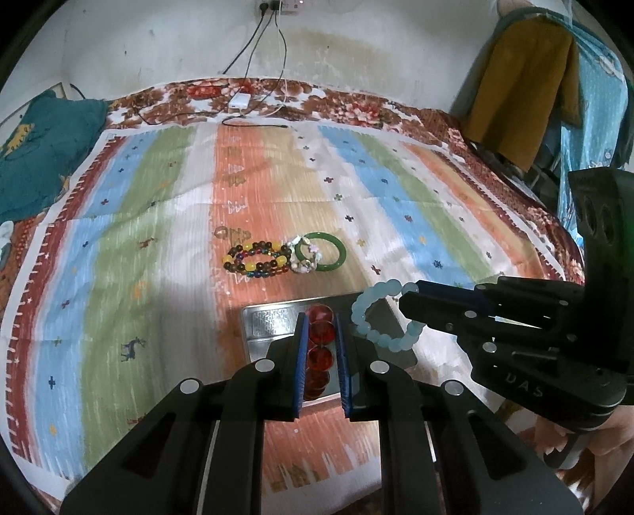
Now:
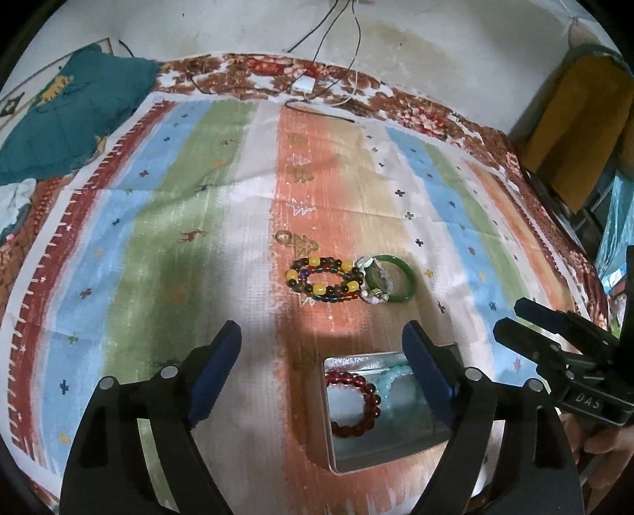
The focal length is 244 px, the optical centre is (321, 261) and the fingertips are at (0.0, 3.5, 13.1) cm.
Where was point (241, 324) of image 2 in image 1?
[188, 305]
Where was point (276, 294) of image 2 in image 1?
[215, 276]
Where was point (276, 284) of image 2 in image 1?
[215, 268]
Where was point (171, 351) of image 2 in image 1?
[134, 334]
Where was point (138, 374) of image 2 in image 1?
[109, 356]
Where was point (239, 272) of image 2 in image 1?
[185, 265]
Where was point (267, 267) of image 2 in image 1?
[207, 258]
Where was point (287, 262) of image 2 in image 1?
[224, 251]
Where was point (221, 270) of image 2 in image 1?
[170, 266]
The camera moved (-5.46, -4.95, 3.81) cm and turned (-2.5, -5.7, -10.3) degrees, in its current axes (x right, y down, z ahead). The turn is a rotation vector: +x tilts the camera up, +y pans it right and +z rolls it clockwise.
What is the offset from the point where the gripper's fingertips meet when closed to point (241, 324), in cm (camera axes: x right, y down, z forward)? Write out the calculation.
Same point in image 1: (188, 305)
Lens distortion: large, but it mostly cancels out here
With the camera's turn undone = (188, 305) rotated by (2.5, 5.7, 10.3) degrees = (214, 271)
Disparity in y = 271 − 324 = -53 px
Pixels from centre = 271 − 261 = 10 px
Depth = (focal length × move down − pixels from centre × move ahead) ÷ disparity = (244 × (-4.95) − 10 × 3.81) ÷ (-53) = (-1207.8 − 38.1) ÷ (-53) = -1245.9 ÷ (-53) = 23.5 cm
Right of the camera ≈ -8.2 cm
Down from the camera ≈ 6.4 cm
Offset = (right, down, depth) − fingertips = (-8.2, 6.4, 23.5) − (0.0, 3.5, 13.1) = (-8.2, 2.9, 10.4) cm
Is that point where the fingertips would close? no
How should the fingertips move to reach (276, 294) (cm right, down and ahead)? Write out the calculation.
Same point in image 1: (215, 276)
Lens distortion: small
With the camera's turn undone = (215, 276) rotated by (2.5, 5.7, 10.3) degrees = (243, 249)
Disparity in y = 249 − 294 = -45 px
Pixels from centre = 249 − 261 = -12 px
Depth = (focal length × move down − pixels from centre × move ahead) ÷ disparity = (244 × (-4.95) − (-12) × 3.81) ÷ (-45) = (-1207.8 − (-45.72)) ÷ (-45) = -1162.08 ÷ (-45) = 25.8 cm
Right of the camera = (x − centre x) × depth ÷ focal length = (276 − 321) × 25.8 ÷ 244 = -4.8 cm
Down from the camera = (y − centre y) × depth ÷ focal length = (294 − 261) × 25.8 ÷ 244 = 3.5 cm
Offset = (right, down, depth) − fingertips = (-4.8, 3.5, 25.8) − (0.0, 3.5, 13.1) = (-4.8, 0.0, 12.7) cm
Is that point where the fingertips would close? no
